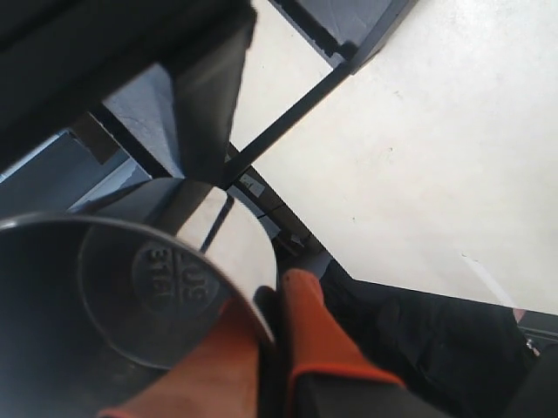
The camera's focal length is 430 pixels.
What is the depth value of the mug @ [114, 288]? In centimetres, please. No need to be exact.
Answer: Roughly 13 cm.
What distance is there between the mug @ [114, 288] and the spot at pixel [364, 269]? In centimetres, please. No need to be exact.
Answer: Roughly 57 cm.
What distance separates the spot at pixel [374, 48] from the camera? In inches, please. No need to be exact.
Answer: Roughly 11 in.
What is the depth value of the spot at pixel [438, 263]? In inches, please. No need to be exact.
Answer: Roughly 19 in.
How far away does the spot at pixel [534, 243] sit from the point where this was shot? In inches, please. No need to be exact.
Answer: Roughly 13 in.
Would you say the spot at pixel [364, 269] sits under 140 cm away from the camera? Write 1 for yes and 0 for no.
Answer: 1
